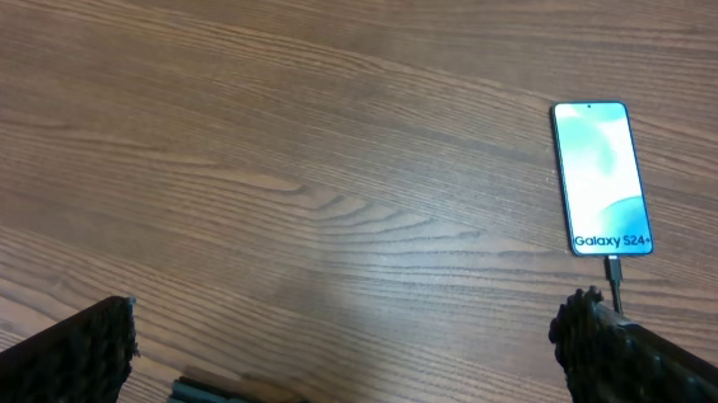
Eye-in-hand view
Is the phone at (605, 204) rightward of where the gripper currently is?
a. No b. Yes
b.
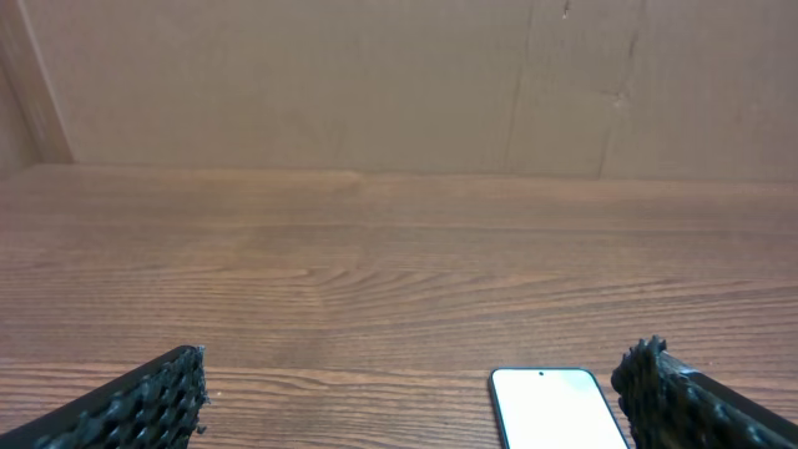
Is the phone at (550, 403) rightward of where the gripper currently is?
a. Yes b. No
a.
